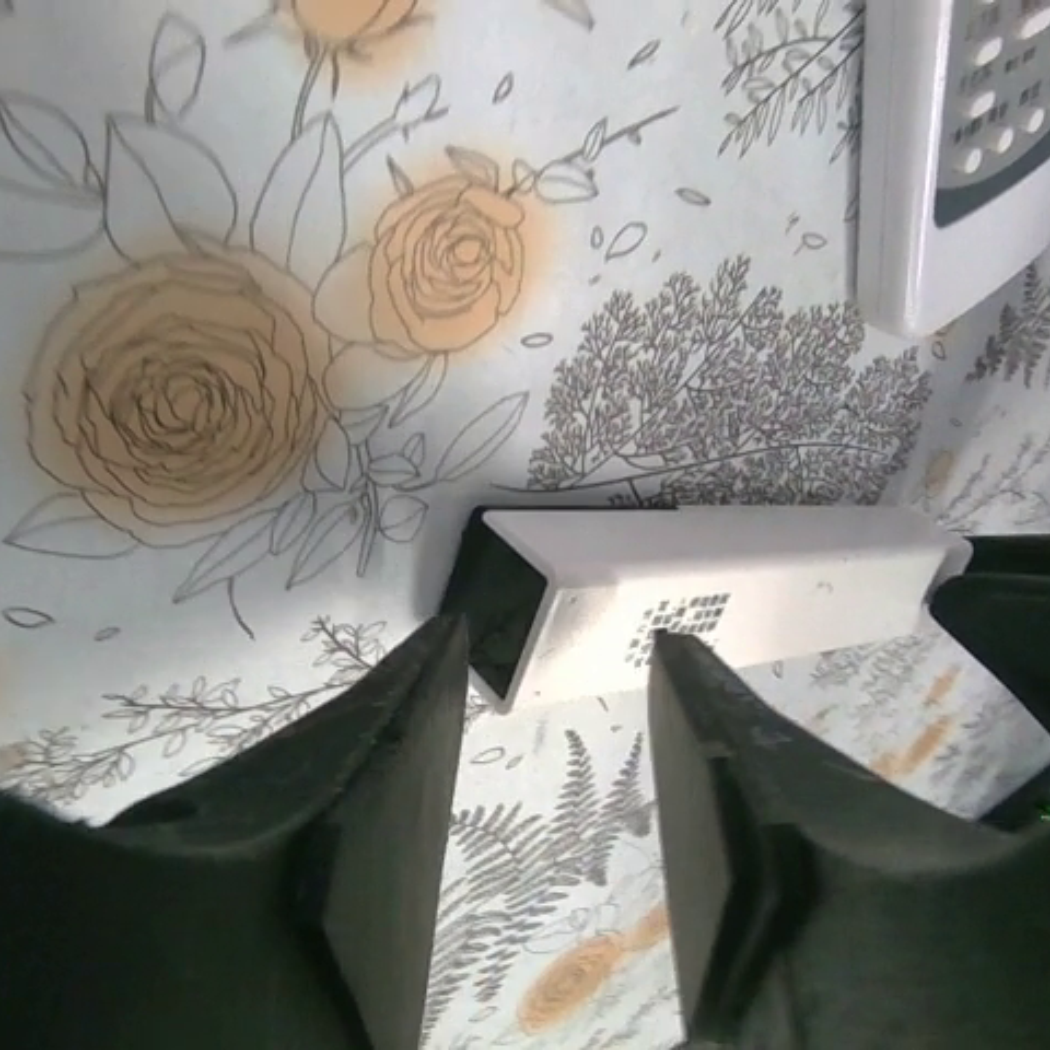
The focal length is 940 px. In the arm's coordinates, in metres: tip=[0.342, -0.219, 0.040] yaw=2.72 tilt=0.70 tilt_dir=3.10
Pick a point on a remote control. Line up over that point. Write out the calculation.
Remote control: at (974, 64)
Spot straight below the gripper: (534, 628)
Error right in the image ≈ 0.097 m
Error up in the image ≈ 0.074 m
Image right, in the arm's axes = (cos(yaw), sin(yaw)) = (cos(2.72), sin(2.72)) = (-0.912, 0.409)
Image up, in the arm's axes = (-sin(yaw), cos(yaw)) = (-0.409, -0.912)
Move = error right × image right + error up × image up = 0.097 × (-0.912, 0.409) + 0.074 × (-0.409, -0.912) = (-0.119, -0.028) m
Target = tip + move = (0.342, -0.219) + (-0.119, -0.028) = (0.223, -0.247) m
Distance to move = √((-0.119)² + (-0.028)²) = 0.122 m
Already lined up (within 0.02 m)? 0.122 ≥ 0.02, so no
